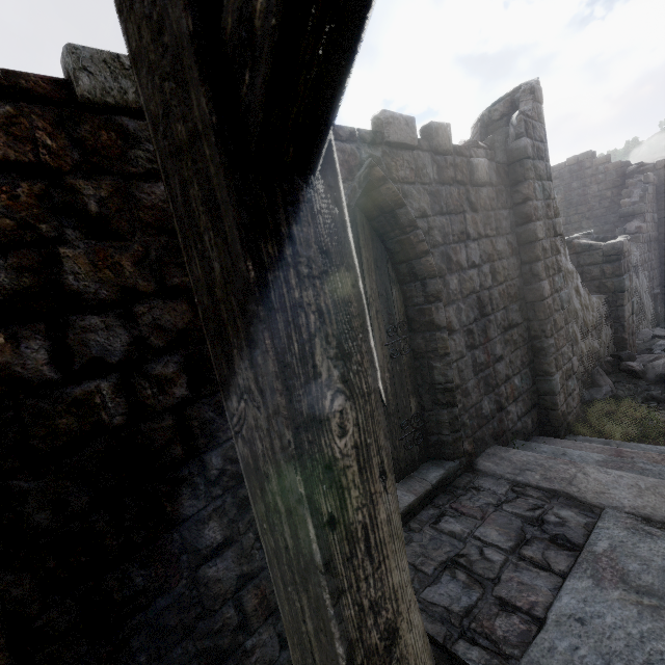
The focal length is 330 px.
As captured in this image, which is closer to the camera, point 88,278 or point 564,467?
point 88,278

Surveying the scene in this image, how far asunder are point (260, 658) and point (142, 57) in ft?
13.2

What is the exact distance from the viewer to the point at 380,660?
756 mm

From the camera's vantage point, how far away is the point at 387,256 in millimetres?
4430

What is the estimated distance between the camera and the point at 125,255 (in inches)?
89.4

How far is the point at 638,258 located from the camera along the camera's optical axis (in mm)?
12906

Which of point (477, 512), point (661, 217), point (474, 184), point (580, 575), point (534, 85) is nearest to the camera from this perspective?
point (580, 575)

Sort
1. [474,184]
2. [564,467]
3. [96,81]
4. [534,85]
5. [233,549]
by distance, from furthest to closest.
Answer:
[534,85] → [474,184] → [564,467] → [233,549] → [96,81]

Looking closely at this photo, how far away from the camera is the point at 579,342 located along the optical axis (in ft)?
26.2

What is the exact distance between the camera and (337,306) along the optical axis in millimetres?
712

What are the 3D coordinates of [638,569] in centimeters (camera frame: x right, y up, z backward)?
(275, -213, -299)

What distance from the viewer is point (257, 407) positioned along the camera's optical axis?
0.69 meters

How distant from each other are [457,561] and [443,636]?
791 millimetres

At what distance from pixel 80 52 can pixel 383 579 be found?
3.10 m

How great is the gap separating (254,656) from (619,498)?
4171mm

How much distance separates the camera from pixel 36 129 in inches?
77.7

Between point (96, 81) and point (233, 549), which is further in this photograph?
point (233, 549)

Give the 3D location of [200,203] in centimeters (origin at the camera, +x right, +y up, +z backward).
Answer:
(-26, 25, -64)

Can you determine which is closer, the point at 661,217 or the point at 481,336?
the point at 481,336

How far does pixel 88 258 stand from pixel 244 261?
2.15 m

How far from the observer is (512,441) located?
5.86 meters

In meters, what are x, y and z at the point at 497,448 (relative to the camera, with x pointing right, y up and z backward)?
(2.62, -1.84, -5.28)

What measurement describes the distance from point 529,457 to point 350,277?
212 inches
